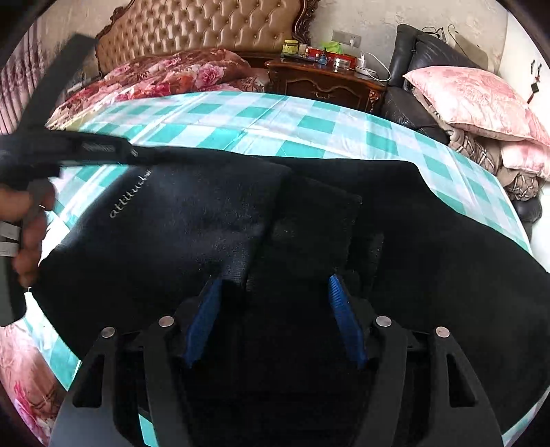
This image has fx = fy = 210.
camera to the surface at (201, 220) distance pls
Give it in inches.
I'd estimate 5.5 inches.
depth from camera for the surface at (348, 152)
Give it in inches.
Close to 10.5 inches.
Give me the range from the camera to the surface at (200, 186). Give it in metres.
It's about 0.151 metres away.
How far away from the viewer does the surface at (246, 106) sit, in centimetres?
About 35.7 centimetres.
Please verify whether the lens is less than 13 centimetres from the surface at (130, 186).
no
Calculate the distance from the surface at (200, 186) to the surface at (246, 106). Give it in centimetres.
I'd say 28.9 centimetres.
